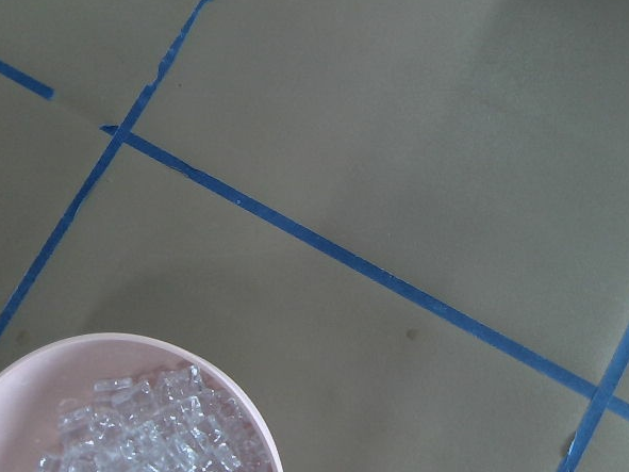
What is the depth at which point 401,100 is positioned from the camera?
1.242 ft

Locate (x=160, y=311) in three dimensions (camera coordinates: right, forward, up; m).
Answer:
(-0.116, 0.372, -0.057)

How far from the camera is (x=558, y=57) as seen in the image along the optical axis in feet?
1.217

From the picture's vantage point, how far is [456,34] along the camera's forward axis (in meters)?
0.382

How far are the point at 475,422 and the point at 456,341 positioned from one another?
2.18 inches

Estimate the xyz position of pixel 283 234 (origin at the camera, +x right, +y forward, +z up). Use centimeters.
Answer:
(-2.3, 37.2, 0.1)

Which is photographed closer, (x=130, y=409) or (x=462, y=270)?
(x=130, y=409)

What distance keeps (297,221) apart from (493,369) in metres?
0.175

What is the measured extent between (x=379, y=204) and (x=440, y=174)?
50 mm

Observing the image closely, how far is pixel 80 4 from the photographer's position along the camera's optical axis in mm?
421

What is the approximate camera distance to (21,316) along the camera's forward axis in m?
0.382

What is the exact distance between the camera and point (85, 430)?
32.5cm

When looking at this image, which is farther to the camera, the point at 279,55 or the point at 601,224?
the point at 279,55

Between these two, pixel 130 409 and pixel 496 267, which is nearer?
pixel 130 409

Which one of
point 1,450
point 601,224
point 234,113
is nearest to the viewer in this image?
point 1,450

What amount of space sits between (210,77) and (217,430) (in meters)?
0.267

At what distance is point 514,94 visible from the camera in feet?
1.214

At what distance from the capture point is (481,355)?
1.131 feet

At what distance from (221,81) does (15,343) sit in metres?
0.258

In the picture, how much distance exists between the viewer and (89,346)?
286 mm

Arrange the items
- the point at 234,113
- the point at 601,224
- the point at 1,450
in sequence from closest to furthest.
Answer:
the point at 1,450 < the point at 601,224 < the point at 234,113

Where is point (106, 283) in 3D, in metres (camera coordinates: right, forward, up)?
(-0.159, 0.379, -0.037)

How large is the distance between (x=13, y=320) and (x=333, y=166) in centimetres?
27.4
